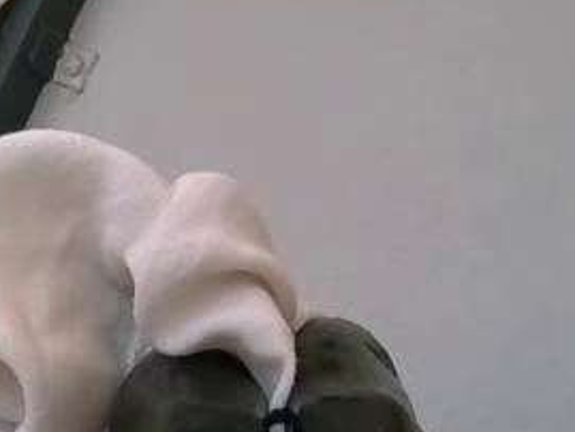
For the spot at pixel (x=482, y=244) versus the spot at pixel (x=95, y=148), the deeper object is the spot at pixel (x=482, y=244).
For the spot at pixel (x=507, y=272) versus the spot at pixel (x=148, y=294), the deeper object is the spot at pixel (x=507, y=272).
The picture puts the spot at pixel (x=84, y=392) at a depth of 0.090 metres.
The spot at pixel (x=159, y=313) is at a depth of 0.082 metres.
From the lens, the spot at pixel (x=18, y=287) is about 0.092 metres away.
